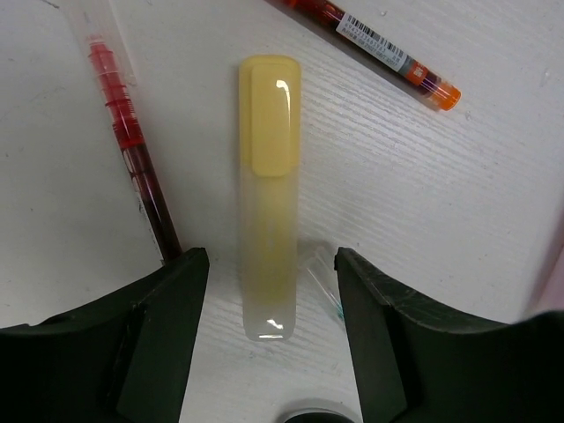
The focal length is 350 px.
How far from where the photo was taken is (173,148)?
0.14 metres

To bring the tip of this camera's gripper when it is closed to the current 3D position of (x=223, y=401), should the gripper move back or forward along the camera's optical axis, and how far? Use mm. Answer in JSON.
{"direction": "forward", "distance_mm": 19}

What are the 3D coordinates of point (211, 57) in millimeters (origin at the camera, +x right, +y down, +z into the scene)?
(-29, -62, 134)

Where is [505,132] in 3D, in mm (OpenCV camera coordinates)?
(99, -37, 152)

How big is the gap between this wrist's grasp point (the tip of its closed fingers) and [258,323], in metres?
0.04

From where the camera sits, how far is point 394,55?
0.13 m

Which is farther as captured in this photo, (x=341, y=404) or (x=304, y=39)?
(x=341, y=404)

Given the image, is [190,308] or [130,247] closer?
[190,308]

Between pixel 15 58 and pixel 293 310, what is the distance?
0.15 meters

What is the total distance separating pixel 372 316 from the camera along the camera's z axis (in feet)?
0.29

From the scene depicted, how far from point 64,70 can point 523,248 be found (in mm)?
215

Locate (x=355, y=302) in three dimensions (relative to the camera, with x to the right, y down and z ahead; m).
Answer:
(0.023, 0.027, 0.109)

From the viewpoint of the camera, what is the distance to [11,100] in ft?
0.43

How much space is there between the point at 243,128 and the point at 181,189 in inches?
1.46

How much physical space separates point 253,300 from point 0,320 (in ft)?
0.36

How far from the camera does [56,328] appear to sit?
2.42 inches

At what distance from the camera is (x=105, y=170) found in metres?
0.14

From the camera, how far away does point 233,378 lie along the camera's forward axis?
16.6cm

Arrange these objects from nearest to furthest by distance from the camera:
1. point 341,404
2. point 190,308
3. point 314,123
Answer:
point 190,308 → point 314,123 → point 341,404

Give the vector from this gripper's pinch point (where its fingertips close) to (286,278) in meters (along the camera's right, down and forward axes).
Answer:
(0.007, 0.010, 0.000)

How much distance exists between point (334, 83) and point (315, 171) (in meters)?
0.04

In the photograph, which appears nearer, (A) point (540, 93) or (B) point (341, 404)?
(A) point (540, 93)

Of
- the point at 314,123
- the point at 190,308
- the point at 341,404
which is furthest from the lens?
the point at 341,404

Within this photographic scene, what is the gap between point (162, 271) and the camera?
11.0 centimetres

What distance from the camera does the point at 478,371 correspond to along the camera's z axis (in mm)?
47

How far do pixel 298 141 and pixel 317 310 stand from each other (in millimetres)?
80

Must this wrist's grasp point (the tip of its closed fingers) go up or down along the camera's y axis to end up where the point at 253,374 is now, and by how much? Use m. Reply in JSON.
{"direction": "down", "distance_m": 0.060}
